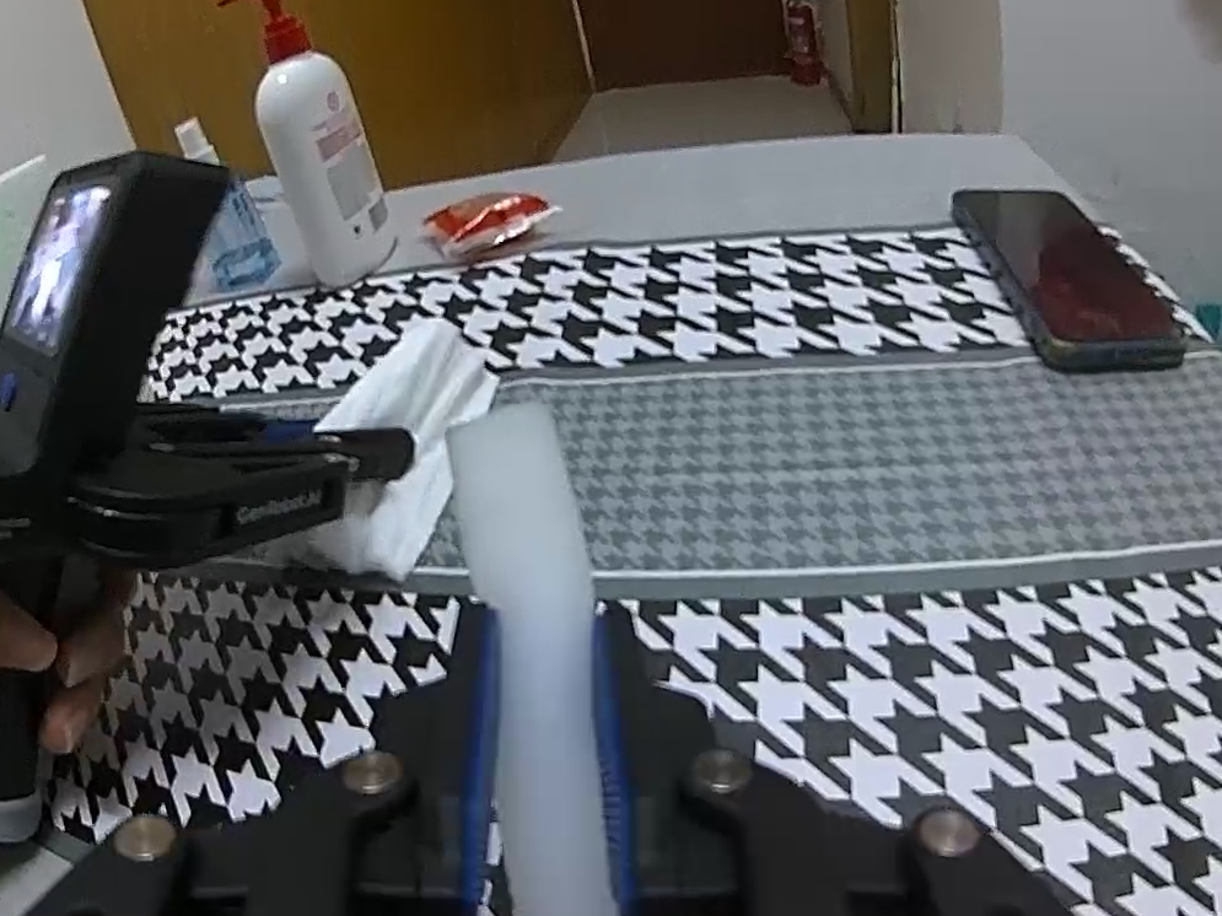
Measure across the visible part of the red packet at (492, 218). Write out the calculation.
Real span ≈ 7.0 cm
Edge pixels: (435, 242), (543, 198)
Apparent span = √((543 - 435)² + (242 - 198)²) = 117 px
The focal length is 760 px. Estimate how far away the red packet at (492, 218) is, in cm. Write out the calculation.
Distance = focal length · real span / apparent span = 760 · 7.0 / 117 = 45.5 cm
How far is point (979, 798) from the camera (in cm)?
14.7
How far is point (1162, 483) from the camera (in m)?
0.20
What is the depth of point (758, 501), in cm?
24.5
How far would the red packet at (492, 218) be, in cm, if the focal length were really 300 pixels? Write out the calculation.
Distance = focal length · real span / apparent span = 300 · 7.0 / 117 = 17.9 cm
